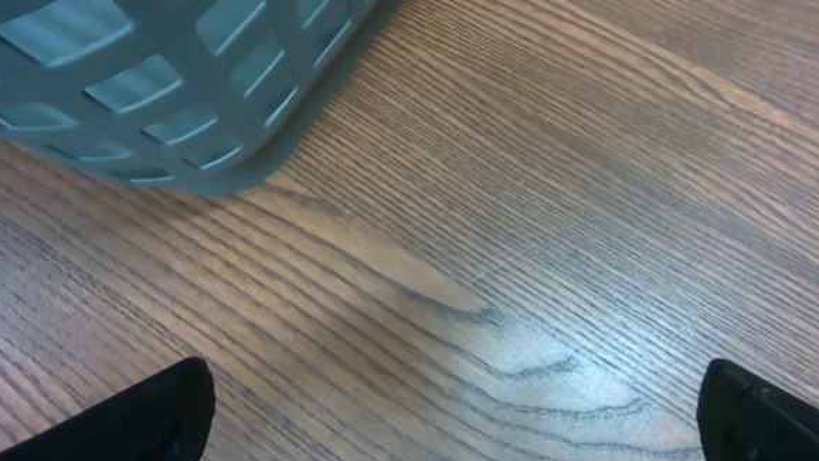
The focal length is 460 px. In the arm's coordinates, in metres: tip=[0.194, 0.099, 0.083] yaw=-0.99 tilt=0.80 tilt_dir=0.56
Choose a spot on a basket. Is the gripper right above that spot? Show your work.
Basket: at (187, 80)
Going straight down, the gripper lands at: (442, 385)
Offset right in the picture ≈ -0.067 m
Offset up in the picture ≈ 0.074 m
Picture right, in the arm's axes = (cos(yaw), sin(yaw)) = (cos(-0.99), sin(-0.99)) = (0.549, -0.836)
Picture up, in the arm's axes = (-sin(yaw), cos(yaw)) = (0.836, 0.549)
Move = offset right · picture right + offset up · picture up = -0.067 · (0.549, -0.836) + 0.074 · (0.836, 0.549) = (0.025, 0.097) m
New position = tip + move = (0.194, 0.099) + (0.025, 0.097) = (0.219, 0.196) m
Distance to move = √(0.025² + 0.097²) = 0.100 m
Lined up (within 0.02 m)? 0.100 ≥ 0.02, so no
